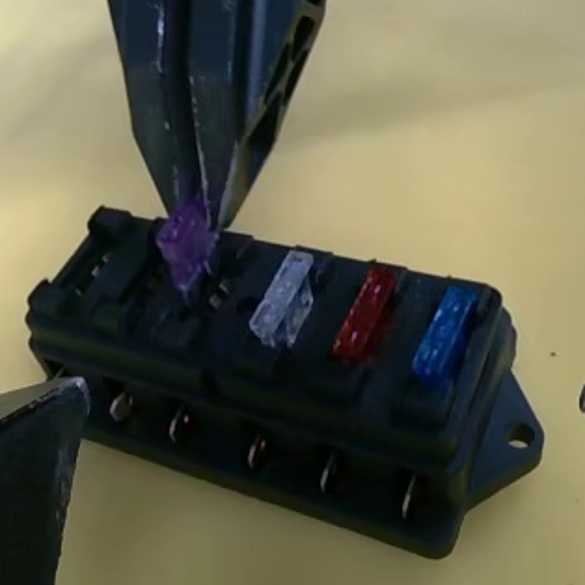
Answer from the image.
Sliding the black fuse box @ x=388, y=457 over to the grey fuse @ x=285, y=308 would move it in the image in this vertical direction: up.
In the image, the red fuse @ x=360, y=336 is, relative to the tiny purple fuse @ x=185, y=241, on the right.
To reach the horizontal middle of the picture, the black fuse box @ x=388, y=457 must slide left.
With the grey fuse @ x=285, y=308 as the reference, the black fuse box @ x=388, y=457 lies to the right in the picture.
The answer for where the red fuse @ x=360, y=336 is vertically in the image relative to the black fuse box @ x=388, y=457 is up.
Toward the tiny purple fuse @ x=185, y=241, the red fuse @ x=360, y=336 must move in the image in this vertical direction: up.
